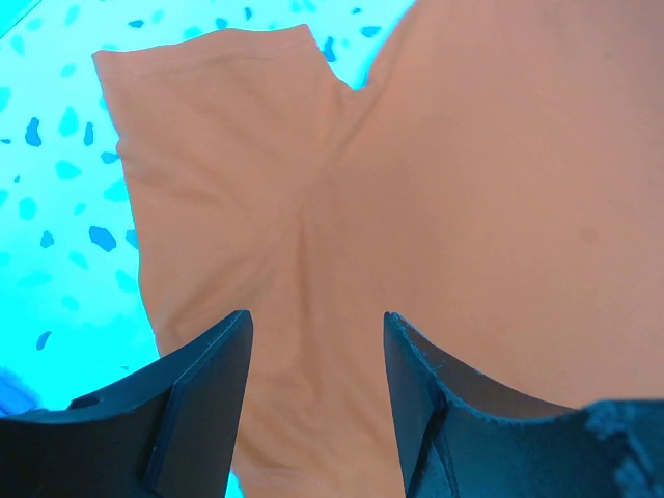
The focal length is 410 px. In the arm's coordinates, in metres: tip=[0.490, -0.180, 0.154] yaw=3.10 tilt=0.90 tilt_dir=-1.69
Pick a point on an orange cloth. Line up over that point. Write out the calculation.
Orange cloth: pixel (475, 196)
Where the gripper would land: (305, 297)
Gap right in the image ≈ 0.127 m
Gap up in the image ≈ 0.075 m
Image right, in the arm's axes = (cos(yaw), sin(yaw)) = (cos(3.10), sin(3.10)) = (-0.999, 0.042)
Image up, in the arm's axes = (-sin(yaw), cos(yaw)) = (-0.042, -0.999)
Move = gap right * image right + gap up * image up = 0.127 * (-0.999, 0.042) + 0.075 * (-0.042, -0.999) = (-0.130, -0.070) m
Goal = tip + move = (0.490, -0.180) + (-0.130, -0.070) = (0.360, -0.250) m
Distance to move = sqrt((-0.130)^2 + (-0.070)^2) = 0.148 m
Lined up before the move (within 0.02 m)? 0.148 >= 0.02, so no
